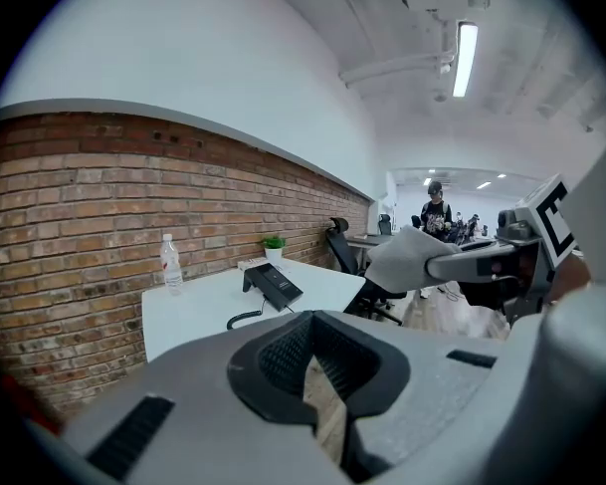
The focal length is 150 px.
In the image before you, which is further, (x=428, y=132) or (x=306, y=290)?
(x=428, y=132)

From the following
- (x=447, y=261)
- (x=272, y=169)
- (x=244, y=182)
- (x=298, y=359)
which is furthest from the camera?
(x=272, y=169)

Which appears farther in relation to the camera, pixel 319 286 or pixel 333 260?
pixel 333 260

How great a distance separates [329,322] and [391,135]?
358.0cm

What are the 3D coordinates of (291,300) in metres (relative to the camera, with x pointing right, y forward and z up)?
(-0.040, 0.479, -0.190)

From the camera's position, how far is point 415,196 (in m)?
4.716

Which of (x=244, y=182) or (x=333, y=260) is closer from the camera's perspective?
(x=244, y=182)

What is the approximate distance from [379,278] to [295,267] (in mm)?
680

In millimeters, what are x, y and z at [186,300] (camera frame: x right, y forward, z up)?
(-420, 452, -209)

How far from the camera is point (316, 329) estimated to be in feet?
0.325

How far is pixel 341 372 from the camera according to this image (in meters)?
0.075

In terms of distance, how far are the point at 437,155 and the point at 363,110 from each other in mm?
1534

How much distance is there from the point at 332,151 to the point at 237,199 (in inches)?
39.16

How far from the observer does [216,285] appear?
1.952 feet

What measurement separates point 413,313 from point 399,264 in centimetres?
186.4

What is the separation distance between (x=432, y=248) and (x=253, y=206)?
86.5 cm

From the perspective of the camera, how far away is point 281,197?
1.017m

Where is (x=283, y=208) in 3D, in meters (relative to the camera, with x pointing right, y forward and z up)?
(-0.142, 1.047, 0.240)

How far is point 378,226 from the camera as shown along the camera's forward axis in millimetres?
2866

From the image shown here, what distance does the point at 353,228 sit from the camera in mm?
2270

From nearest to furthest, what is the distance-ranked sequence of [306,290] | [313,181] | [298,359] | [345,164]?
[298,359], [306,290], [313,181], [345,164]

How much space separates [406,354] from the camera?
0.049 m

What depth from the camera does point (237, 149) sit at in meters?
0.712
